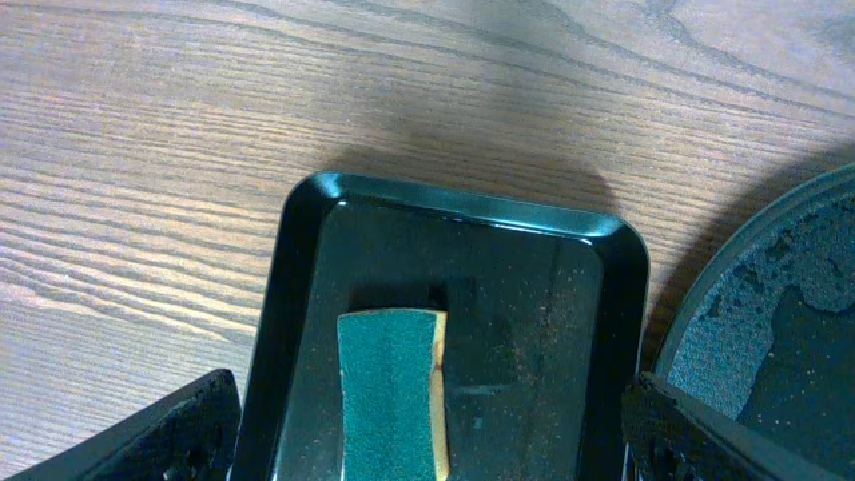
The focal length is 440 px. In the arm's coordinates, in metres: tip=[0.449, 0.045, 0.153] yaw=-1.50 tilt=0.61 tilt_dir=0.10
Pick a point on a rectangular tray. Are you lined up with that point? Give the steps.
Rectangular tray: at (460, 207)
Where the gripper would land if it went straight down: (434, 345)
Gap right in the picture ≈ 0.014 m
Gap up in the picture ≈ 0.075 m
Picture right, in the arm's axes = (cos(yaw), sin(yaw)) = (cos(-1.50), sin(-1.50)) = (0.071, -0.997)
Picture up, in the arm's axes = (-sin(yaw), cos(yaw)) = (0.997, 0.071)
Move = gap right · picture right + gap up · picture up = 0.014 · (0.071, -0.997) + 0.075 · (0.997, 0.071) = (0.076, -0.009) m
Goal = tip + move = (0.449, 0.045) + (0.076, -0.009) = (0.525, 0.036) m
Distance to move = √(0.076² + (-0.009)²) = 0.077 m
Lined up (within 0.02 m)? 0.077 ≥ 0.02, so no
